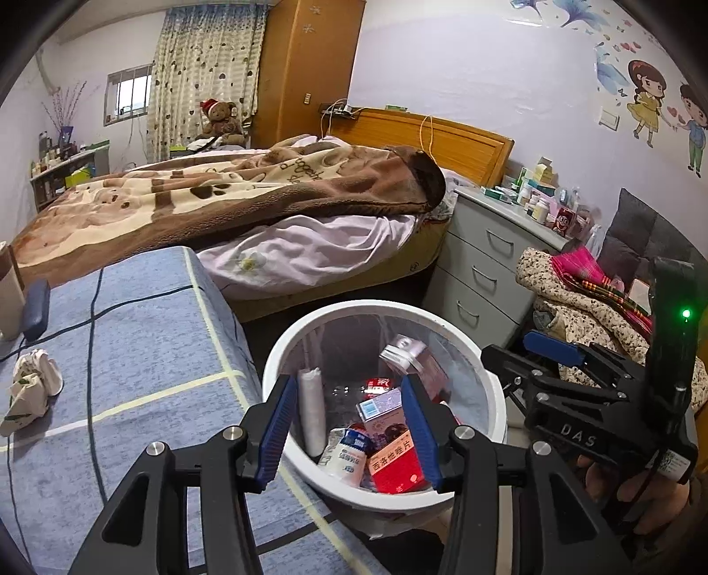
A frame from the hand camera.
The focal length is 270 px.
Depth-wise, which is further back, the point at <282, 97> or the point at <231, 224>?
The point at <282, 97>
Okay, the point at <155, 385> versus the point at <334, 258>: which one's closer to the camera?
The point at <155, 385>
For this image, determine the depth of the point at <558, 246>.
0.565 m
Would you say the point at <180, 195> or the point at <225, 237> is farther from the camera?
The point at <180, 195>
